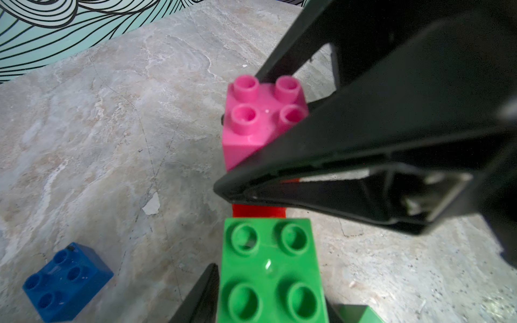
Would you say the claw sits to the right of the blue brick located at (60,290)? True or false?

true

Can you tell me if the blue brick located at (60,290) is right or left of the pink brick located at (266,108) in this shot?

left

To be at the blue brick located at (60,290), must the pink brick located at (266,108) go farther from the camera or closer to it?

farther

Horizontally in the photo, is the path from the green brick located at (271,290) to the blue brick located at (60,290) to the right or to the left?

left

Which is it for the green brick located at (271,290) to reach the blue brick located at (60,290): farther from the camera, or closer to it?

farther

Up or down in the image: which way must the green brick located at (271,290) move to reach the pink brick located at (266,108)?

up

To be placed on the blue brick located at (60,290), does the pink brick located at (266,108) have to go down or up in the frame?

down

